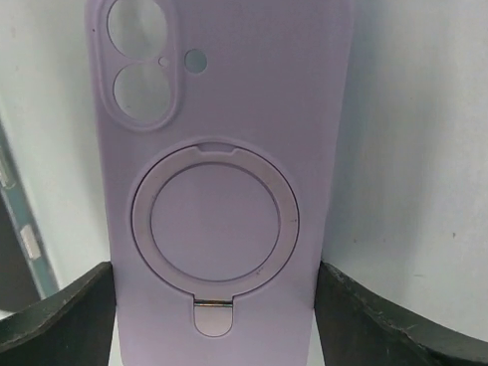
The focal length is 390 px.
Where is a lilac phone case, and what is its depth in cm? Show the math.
Pixel: (221, 185)
Opposite edges: (105, 187), (330, 187)
Size in pixels = 330 - 105 = 225 px
True size ≈ 7.4 cm
Distance = focal length × true size / size in pixels = 390 × 7.4 / 225 = 12.8 cm
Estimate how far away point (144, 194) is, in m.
0.130
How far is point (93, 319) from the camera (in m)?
0.112
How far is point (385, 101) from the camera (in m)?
0.118
